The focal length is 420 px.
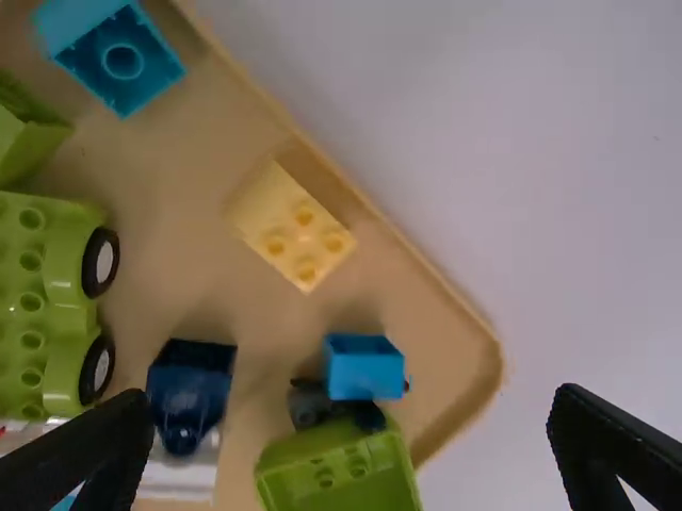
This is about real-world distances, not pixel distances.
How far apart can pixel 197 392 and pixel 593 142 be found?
8.62 inches

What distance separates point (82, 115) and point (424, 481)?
0.26 metres

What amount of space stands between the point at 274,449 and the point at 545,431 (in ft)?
0.54

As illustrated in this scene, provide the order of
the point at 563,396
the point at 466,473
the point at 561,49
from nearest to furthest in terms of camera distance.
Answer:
the point at 563,396
the point at 561,49
the point at 466,473

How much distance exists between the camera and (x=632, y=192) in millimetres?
216

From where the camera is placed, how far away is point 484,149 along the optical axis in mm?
198

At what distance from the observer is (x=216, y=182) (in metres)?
0.18

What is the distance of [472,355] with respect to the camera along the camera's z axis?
0.22m

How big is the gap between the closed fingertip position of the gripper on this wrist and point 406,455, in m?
0.10

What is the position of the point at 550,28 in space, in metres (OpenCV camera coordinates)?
(0.092, -0.106, 0.188)

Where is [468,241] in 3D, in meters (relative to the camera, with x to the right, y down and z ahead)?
(0.059, -0.009, 0.209)

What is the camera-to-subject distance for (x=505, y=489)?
0.840 feet

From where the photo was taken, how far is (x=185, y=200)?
184mm

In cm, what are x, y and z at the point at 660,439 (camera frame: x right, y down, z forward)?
(5.1, 2.9, 6.7)

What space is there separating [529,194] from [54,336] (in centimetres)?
22.3

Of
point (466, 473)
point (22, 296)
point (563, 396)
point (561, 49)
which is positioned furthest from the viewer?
point (466, 473)

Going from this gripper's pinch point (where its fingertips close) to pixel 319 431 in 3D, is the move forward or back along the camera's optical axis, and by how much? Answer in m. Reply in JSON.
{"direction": "forward", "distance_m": 0.091}

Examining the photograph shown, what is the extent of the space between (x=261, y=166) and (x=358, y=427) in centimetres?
12.2

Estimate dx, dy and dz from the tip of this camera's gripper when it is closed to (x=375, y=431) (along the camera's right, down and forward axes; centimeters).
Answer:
(1.0, 3.8, 8.0)

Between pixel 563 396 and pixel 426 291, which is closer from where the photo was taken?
pixel 563 396

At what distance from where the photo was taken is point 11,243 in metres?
0.16

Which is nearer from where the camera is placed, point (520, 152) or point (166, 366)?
point (166, 366)

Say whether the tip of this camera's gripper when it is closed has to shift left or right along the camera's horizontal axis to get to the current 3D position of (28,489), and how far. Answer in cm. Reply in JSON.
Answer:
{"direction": "left", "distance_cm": 4.7}

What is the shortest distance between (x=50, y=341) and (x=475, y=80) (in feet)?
0.70

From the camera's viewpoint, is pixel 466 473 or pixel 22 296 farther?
pixel 466 473

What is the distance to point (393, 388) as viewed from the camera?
0.609 ft

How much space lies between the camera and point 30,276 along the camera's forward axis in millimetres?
160
